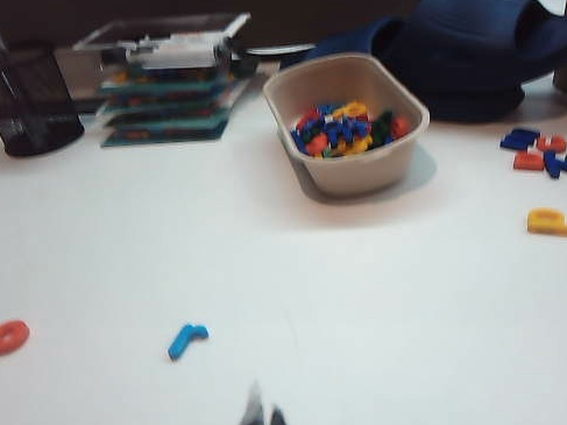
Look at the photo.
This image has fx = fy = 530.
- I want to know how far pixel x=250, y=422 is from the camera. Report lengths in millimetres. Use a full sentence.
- From where the picture was taken, pixel x=250, y=422 is about 271 millimetres away.
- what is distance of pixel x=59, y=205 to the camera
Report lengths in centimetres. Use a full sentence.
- The distance between the lens and pixel x=59, y=205 is 48 centimetres.
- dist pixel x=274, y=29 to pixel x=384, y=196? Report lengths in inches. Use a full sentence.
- Taking depth into account, pixel x=274, y=29 and pixel x=384, y=196 are 14 inches apart.
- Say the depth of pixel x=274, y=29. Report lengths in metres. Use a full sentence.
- Pixel x=274, y=29 has a depth from the camera of 0.69 metres.
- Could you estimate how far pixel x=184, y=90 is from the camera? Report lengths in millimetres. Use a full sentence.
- In camera coordinates, pixel x=184, y=90 has a depth of 569 millimetres.
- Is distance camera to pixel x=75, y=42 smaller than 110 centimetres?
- Yes
